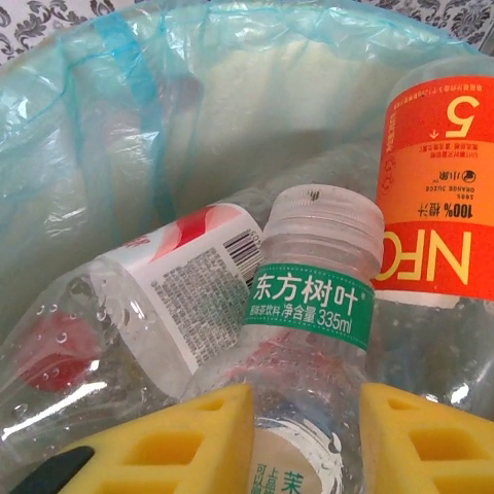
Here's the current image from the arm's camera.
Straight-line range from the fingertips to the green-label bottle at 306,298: 3 centimeters.
